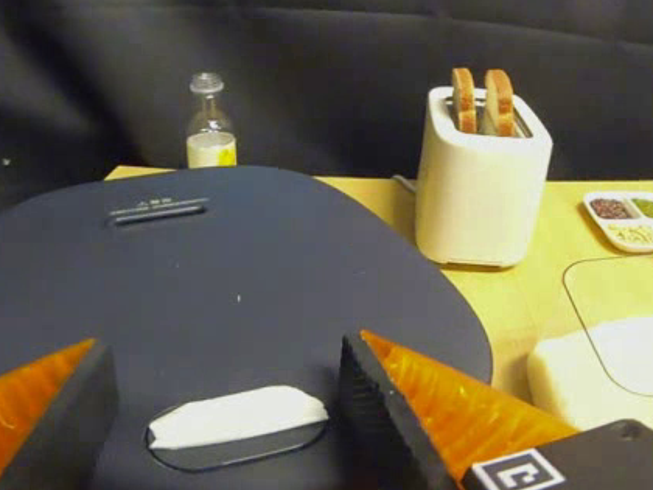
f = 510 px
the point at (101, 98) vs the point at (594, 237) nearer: the point at (594, 237)
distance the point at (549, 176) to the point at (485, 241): 0.40 meters
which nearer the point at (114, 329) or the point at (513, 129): the point at (114, 329)
